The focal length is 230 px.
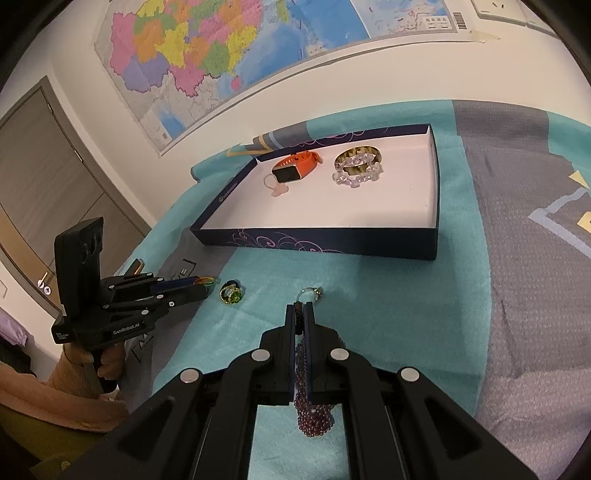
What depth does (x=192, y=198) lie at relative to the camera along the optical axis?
1.654 feet

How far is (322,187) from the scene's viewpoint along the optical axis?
264 millimetres

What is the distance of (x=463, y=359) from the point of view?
0.091m

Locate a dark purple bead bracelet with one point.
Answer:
(314,417)

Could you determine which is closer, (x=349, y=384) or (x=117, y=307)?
(x=349, y=384)

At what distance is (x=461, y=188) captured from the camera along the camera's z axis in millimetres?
167

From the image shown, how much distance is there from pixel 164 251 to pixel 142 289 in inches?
7.18

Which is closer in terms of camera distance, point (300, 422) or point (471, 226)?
point (300, 422)

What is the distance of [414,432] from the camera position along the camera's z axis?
43mm

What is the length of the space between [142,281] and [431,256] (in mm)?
282

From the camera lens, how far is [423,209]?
17.3 cm

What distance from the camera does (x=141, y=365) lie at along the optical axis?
0.202 meters

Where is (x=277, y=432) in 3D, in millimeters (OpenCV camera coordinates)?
(-13, 111, 110)

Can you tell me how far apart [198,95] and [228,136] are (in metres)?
0.138

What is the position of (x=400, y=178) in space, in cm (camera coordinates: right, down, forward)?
(10.8, -8.1, 21.2)

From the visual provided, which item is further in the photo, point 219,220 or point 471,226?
point 219,220

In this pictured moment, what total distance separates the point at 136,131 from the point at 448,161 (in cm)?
96.5

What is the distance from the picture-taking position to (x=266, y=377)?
0.070 m
